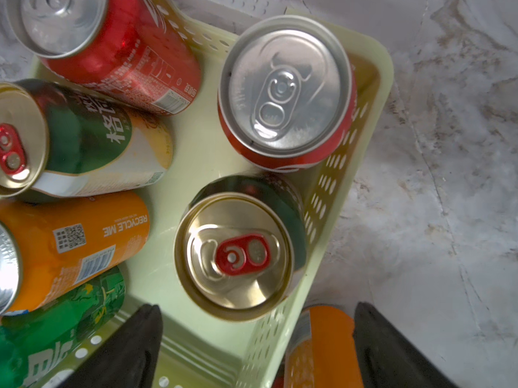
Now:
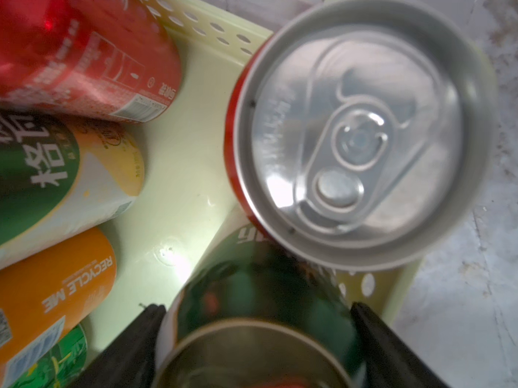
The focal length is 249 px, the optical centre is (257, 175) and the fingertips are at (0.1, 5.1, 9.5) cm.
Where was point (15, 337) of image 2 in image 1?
[88, 244]
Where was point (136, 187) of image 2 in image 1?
[166, 162]
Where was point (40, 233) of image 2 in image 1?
[107, 173]
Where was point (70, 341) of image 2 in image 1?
[114, 280]
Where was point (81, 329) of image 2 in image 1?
[121, 274]
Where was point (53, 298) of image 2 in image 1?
[109, 229]
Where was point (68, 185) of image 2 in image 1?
[125, 145]
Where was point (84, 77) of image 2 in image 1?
[140, 73]
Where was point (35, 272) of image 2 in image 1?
[100, 208]
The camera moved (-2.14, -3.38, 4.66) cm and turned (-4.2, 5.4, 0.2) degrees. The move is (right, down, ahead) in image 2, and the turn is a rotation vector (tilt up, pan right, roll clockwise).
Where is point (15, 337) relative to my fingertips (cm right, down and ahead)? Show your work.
Match in image 1: (88, 244)
Lens distortion: small
Without the rotation = (88, 244) rotated by (4.2, -5.4, -0.2) degrees = (55, 230)
Shift in y = 230 − 337 = -107 px
Pixels from centre = 230 − 175 = 55 px
Depth = (focal length × move down − pixels from centre × move ahead) ÷ shift = (249 × (-3.38) − 55 × 4.66) ÷ (-107) = (-841.62 − 256.3) ÷ (-107) = -1097.92 ÷ (-107) = 10.3 cm
Right of the camera ≈ -10.1 cm
Down from the camera ≈ 6.3 cm
From the fingertips = (right, down, depth) − fingertips = (-10.1, 6.3, 10.3) − (0.1, 5.1, 9.5) = (-10.2, 1.2, 0.8) cm
Would closing now pinch that exact spot? no
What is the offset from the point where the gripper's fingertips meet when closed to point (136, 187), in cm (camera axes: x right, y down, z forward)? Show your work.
Match in image 1: (166, 162)
Lens distortion: small
Without the rotation = (166, 162) rotated by (4.2, -5.4, -0.2) degrees = (138, 143)
Shift in y = 143 − 187 = -44 px
Pixels from centre = 143 − 175 = -32 px
Depth = (focal length × move down − pixels from centre × move ahead) ÷ shift = (249 × (-3.38) − (-32) × 4.66) ÷ (-44) = (-841.62 − (-149.12)) ÷ (-44) = -692.5 ÷ (-44) = 15.7 cm
Right of the camera = (x − centre x) × depth ÷ focal length = (136 − 257) × 15.7 ÷ 249 = -7.6 cm
Down from the camera = (y − centre y) × depth ÷ focal length = (187 − 175) × 15.7 ÷ 249 = 0.8 cm
From the fingertips = (right, down, depth) − fingertips = (-7.6, 0.8, 15.7) − (0.1, 5.1, 9.5) = (-7.7, -4.3, 6.2) cm
Would closing now pinch that exact spot? no
